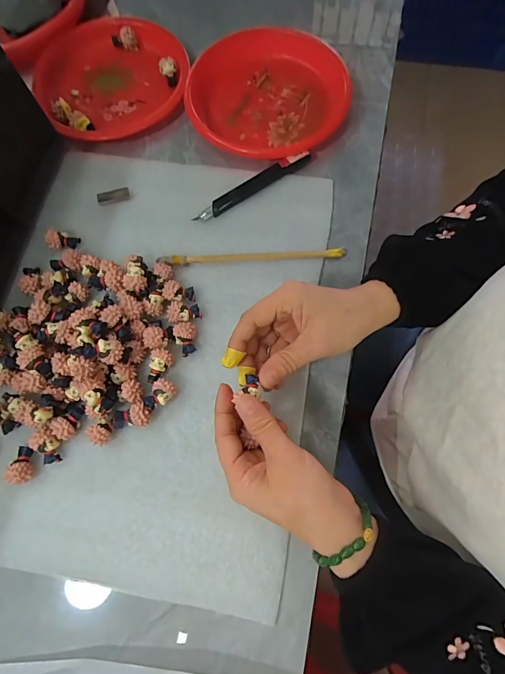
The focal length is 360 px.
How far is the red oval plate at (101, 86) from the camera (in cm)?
43.2
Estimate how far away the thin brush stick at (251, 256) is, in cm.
36.0
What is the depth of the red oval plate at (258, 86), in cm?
40.3
